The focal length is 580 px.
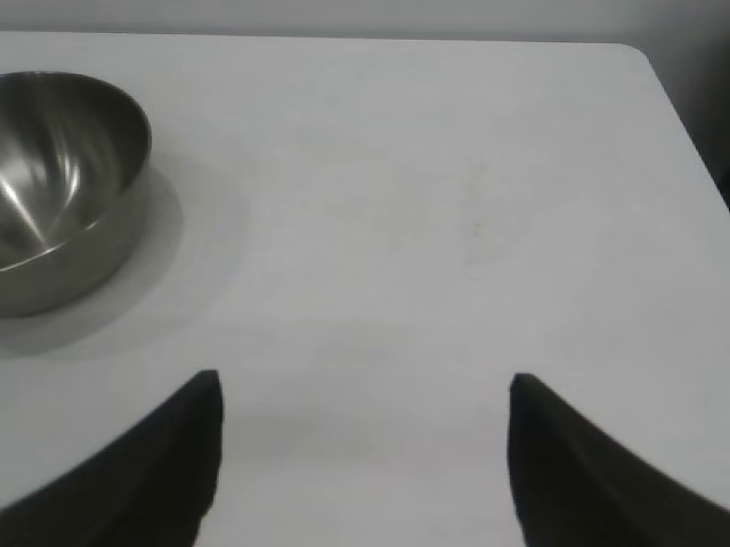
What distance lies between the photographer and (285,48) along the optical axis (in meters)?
0.572

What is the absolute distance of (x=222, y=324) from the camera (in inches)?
14.64

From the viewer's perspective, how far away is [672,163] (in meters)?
0.465

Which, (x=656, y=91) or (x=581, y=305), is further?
(x=656, y=91)

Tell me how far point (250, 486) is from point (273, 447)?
2.3 cm

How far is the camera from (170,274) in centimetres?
39.6

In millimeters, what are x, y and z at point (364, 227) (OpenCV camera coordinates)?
(-3, -24, 421)

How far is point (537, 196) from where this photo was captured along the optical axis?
441 mm

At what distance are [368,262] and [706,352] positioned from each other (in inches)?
8.55

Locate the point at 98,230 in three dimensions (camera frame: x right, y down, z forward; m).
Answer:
(-0.154, -0.017, 0.336)

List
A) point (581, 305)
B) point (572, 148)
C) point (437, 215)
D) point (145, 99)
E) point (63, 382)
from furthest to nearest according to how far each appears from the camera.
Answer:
point (145, 99) > point (572, 148) > point (437, 215) > point (581, 305) > point (63, 382)

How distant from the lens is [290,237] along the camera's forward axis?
0.415 meters

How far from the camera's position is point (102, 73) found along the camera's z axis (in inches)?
21.35

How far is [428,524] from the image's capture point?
30.2 centimetres

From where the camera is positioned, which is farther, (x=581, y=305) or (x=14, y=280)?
(x=581, y=305)

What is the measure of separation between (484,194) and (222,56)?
295mm

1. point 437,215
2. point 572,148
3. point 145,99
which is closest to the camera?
point 437,215

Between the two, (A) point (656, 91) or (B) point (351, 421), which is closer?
(B) point (351, 421)

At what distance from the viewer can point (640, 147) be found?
0.477 metres

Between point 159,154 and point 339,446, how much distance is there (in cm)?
28.3

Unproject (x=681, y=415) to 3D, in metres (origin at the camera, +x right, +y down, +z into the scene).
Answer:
(0.179, 0.088, 0.338)

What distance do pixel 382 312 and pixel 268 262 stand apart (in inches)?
3.47

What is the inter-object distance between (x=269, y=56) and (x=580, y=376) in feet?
1.328
